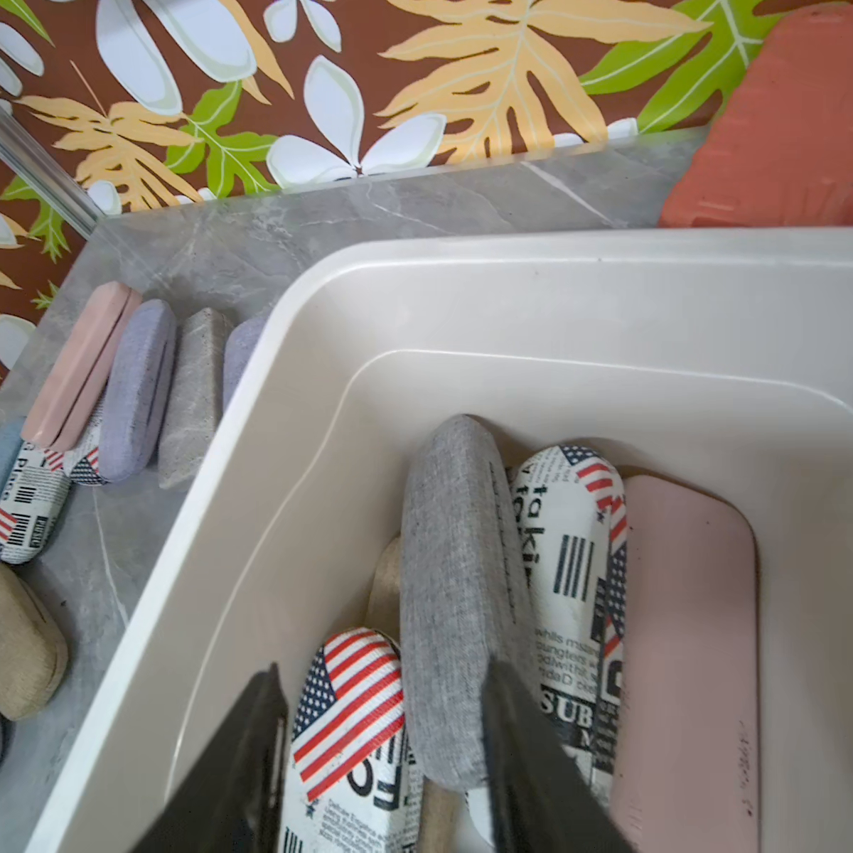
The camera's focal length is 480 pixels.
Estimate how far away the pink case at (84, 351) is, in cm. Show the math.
Physical size ≈ 15.6 cm
Opposite edges: (34, 442), (122, 285)
Apparent size = √((122 − 34)² + (442 − 285)²) = 180 px
Depth = focal length × physical size / apparent size = 480 × 15.6 / 180 = 41.6 cm
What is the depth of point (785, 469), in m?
0.192
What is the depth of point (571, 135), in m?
0.443
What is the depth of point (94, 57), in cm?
52.2
